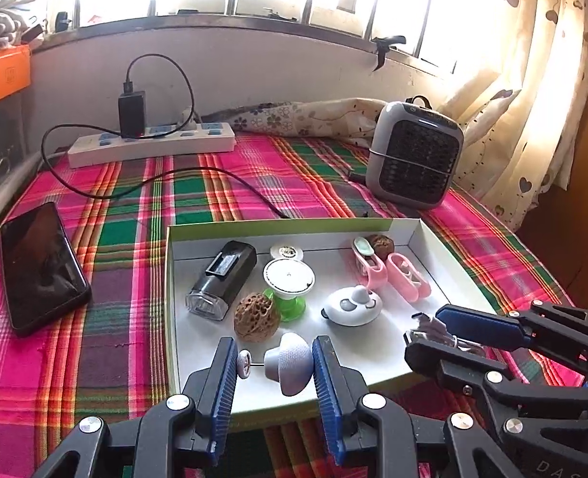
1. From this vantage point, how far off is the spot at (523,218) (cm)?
80.5 cm.
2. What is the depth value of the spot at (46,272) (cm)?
17.9 cm.
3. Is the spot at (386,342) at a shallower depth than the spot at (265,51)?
Yep.
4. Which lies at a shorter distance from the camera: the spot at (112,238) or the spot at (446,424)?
The spot at (446,424).
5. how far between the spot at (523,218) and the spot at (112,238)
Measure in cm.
112.6 cm.
